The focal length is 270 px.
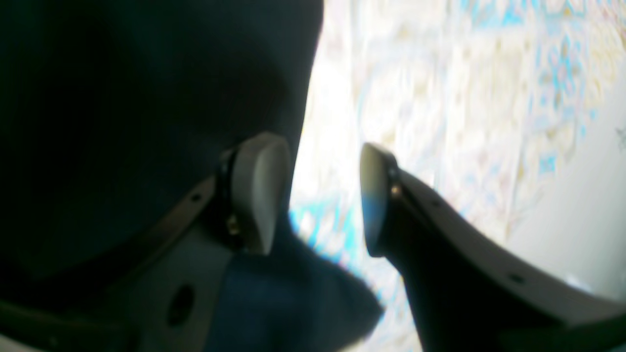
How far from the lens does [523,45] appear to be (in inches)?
9.56

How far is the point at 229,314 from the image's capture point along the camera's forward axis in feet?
0.676

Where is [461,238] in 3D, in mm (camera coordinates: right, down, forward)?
(36, 15, 65)

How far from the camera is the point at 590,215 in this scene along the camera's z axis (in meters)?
0.367

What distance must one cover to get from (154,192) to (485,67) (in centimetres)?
28.0

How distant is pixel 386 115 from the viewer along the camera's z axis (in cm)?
21.2

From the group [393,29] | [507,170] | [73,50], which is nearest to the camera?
[73,50]

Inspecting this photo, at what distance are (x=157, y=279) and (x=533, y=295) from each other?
76 millimetres

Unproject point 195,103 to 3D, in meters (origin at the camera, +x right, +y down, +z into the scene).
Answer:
(-0.072, -0.045, 0.164)

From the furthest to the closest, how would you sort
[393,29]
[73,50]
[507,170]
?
1. [507,170]
2. [393,29]
3. [73,50]

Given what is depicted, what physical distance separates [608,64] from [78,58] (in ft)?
1.596

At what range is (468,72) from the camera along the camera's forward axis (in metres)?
0.229

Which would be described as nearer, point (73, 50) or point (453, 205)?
point (73, 50)

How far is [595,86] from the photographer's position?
29.7cm

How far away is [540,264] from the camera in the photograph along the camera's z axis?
35.5 cm

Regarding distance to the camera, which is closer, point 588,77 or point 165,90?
point 165,90

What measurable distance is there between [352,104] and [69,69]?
16.8 centimetres

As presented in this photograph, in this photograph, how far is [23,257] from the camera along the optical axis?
0.155 metres

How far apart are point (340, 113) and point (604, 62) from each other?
328 millimetres

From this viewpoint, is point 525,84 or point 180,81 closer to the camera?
point 180,81

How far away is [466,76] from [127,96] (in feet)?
0.828

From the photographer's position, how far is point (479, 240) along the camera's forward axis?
6.4 cm

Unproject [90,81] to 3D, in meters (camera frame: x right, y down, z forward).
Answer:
(-0.121, -0.051, 0.143)
